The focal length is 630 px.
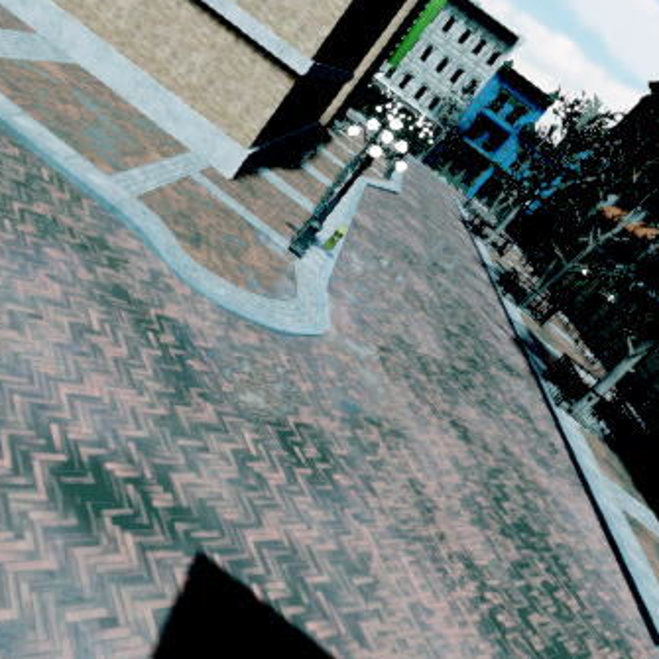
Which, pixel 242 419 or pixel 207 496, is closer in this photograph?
pixel 207 496

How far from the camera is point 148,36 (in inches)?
575

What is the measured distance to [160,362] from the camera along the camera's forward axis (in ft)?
26.0

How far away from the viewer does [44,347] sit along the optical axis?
6.65 m

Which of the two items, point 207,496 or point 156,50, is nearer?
point 207,496

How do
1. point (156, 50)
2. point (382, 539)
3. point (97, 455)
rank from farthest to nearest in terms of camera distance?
point (156, 50)
point (382, 539)
point (97, 455)

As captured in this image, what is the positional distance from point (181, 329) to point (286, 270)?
4767 millimetres

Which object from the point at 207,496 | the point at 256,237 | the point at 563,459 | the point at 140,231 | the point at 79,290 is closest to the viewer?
the point at 207,496

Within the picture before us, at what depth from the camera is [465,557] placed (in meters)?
9.53

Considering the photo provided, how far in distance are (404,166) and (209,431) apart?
8.14 metres

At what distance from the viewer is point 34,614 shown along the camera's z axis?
15.0 ft

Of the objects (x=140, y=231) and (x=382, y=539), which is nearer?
(x=382, y=539)

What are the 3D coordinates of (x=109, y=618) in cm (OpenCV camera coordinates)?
(-175, 224, 500)

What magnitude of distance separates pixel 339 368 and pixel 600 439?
10676 mm

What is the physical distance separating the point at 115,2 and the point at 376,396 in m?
11.5

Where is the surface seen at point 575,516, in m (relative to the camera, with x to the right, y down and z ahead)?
(4.68, 3.57, 13.73)

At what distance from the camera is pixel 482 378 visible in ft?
55.9

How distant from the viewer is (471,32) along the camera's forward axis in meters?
56.5

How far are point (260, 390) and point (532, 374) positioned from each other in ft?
45.3

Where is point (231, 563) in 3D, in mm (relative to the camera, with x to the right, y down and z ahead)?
(-1004, 2247, 6328)

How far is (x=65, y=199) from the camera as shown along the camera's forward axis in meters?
9.43

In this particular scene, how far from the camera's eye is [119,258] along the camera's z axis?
919 centimetres

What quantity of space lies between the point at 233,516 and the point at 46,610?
94.8 inches
